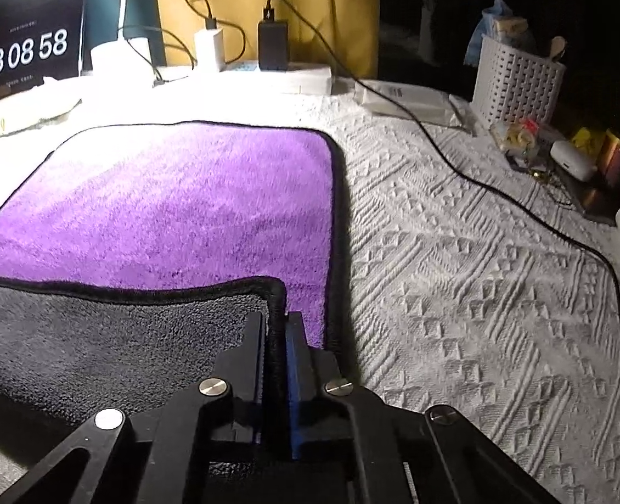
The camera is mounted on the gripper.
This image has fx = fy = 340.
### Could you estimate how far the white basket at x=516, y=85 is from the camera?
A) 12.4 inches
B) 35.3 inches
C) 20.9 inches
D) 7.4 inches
A)

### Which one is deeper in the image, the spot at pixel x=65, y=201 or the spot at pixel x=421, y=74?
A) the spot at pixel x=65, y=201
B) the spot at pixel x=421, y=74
B)

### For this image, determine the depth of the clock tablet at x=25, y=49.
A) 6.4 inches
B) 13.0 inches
B)

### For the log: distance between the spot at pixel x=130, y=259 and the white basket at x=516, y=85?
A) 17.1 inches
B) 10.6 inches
A)

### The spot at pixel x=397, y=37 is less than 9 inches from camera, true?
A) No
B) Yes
A)

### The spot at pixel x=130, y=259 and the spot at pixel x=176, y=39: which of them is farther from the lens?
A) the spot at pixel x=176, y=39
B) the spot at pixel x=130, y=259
A)

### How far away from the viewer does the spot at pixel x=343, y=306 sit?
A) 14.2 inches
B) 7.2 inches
B)

